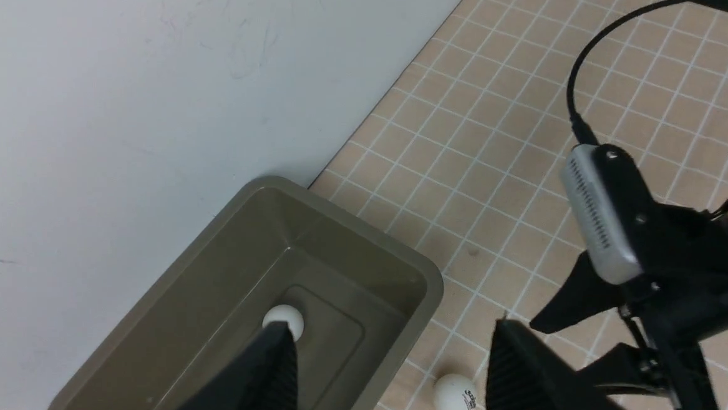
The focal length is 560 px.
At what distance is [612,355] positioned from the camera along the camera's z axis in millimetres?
343

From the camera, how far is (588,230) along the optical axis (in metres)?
0.299

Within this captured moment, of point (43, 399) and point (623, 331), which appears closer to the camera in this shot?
point (43, 399)

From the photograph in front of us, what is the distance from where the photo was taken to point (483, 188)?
0.646 metres

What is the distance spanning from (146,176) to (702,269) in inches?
15.16

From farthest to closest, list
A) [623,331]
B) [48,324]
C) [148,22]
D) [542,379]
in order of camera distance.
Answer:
[623,331] → [48,324] → [148,22] → [542,379]

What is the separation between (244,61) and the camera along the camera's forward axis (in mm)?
485

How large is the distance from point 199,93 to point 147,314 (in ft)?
0.625

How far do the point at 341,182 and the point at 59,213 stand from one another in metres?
0.328

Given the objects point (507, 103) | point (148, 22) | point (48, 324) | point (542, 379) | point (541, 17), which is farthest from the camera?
point (541, 17)

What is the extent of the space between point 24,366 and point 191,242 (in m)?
0.160

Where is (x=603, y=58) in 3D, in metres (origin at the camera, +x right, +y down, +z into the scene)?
(0.317, -0.194, 0.746)

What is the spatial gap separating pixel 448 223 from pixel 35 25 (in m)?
0.426

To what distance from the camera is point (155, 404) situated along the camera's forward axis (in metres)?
0.531

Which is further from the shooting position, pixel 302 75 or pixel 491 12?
pixel 491 12

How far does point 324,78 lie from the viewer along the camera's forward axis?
1.965 ft

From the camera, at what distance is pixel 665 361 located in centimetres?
30.8

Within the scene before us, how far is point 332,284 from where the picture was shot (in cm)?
58.3

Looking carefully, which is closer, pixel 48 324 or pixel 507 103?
pixel 48 324

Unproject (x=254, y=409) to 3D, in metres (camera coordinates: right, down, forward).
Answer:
(-0.016, 0.030, 0.083)

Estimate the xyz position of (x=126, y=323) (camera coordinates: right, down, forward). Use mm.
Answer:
(-197, 99, 474)

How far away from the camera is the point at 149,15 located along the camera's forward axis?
387mm

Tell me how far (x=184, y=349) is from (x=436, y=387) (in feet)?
0.791
